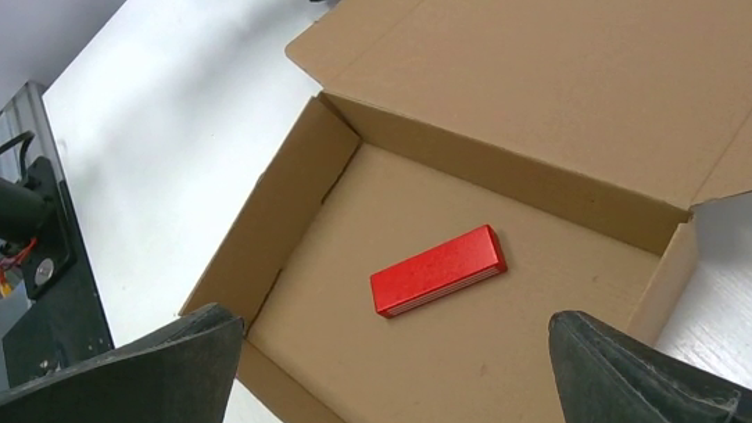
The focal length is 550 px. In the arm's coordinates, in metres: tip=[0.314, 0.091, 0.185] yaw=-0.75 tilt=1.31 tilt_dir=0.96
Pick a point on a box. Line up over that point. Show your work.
Box: pixel (558, 103)
Spot straight below the gripper: (548, 400)
Gap right in the picture ≈ 0.033 m
Gap up in the picture ≈ 0.151 m
Picture right, in the arm's axes = (cos(yaw), sin(yaw)) = (cos(-0.75), sin(-0.75)) = (0.732, -0.682)
Picture up, in the arm's axes = (-sin(yaw), cos(yaw)) = (0.682, 0.732)
Move = gap right × picture right + gap up × picture up = 0.033 × (0.732, -0.682) + 0.151 × (0.682, 0.732) = (0.127, 0.088) m
New position = tip + move = (0.314, 0.091) + (0.127, 0.088) = (0.441, 0.179) m
Length of the move = √(0.127² + 0.088²) = 0.155 m
Lined up before the move (within 0.02 m)? 0.155 ≥ 0.02, so no
